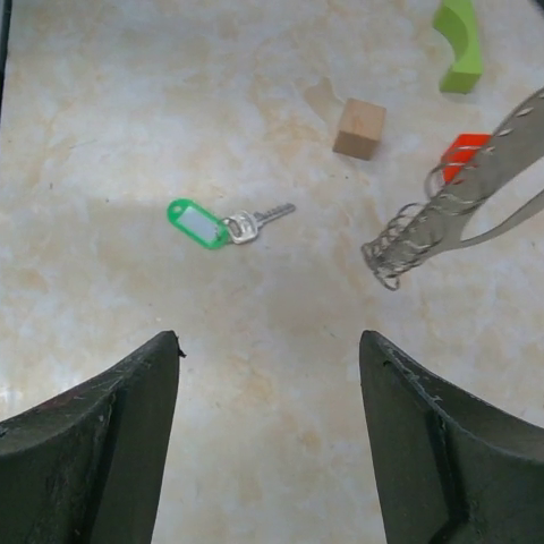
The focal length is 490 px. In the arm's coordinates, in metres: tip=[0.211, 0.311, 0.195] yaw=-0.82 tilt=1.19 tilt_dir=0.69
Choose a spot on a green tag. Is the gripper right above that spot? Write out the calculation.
Green tag: pixel (203, 227)
Going straight down, the gripper lands at: (234, 393)
Offset right in the picture ≈ -0.026 m
Offset up in the picture ≈ 0.114 m
Picture right, in the arm's axes = (cos(yaw), sin(yaw)) = (cos(-0.82), sin(-0.82)) = (0.682, -0.731)
Picture up, in the arm's axes = (-sin(yaw), cos(yaw)) = (0.731, 0.682)
Move = offset right × picture right + offset up × picture up = -0.026 × (0.682, -0.731) + 0.114 × (0.731, 0.682) = (0.066, 0.097) m
Target = tip + move = (0.211, 0.311) + (0.066, 0.097) = (0.277, 0.408) m
Distance to move = √(0.066² + 0.097²) = 0.117 m
Lined up (within 0.02 m)? 0.117 ≥ 0.02, so no
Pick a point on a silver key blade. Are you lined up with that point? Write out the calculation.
Silver key blade: pixel (287, 209)
Going straight down, the gripper lands at: (234, 393)
Offset right in the picture ≈ 0.034 m
Offset up in the picture ≈ 0.133 m
Picture right, in the arm's axes = (cos(yaw), sin(yaw)) = (cos(-0.82), sin(-0.82)) = (0.682, -0.731)
Picture up, in the arm's axes = (-sin(yaw), cos(yaw)) = (0.731, 0.682)
Move = offset right × picture right + offset up × picture up = 0.034 × (0.682, -0.731) + 0.133 × (0.731, 0.682) = (0.120, 0.066) m
Target = tip + move = (0.211, 0.311) + (0.120, 0.066) = (0.331, 0.377) m
Distance to move = √(0.120² + 0.066²) = 0.137 m
Lined up (within 0.02 m)? 0.137 ≥ 0.02, so no
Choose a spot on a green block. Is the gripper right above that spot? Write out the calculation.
Green block: pixel (457, 82)
Going straight down, the gripper lands at: (234, 393)
Offset right in the picture ≈ 0.172 m
Offset up in the picture ≈ 0.249 m
Picture right, in the arm's axes = (cos(yaw), sin(yaw)) = (cos(-0.82), sin(-0.82)) = (0.682, -0.731)
Picture up, in the arm's axes = (-sin(yaw), cos(yaw)) = (0.731, 0.682)
Move = offset right × picture right + offset up × picture up = 0.172 × (0.682, -0.731) + 0.249 × (0.731, 0.682) = (0.299, 0.044) m
Target = tip + move = (0.211, 0.311) + (0.299, 0.044) = (0.510, 0.355) m
Distance to move = √(0.299² + 0.044²) = 0.302 m
Lined up (within 0.02 m)? 0.302 ≥ 0.02, so no
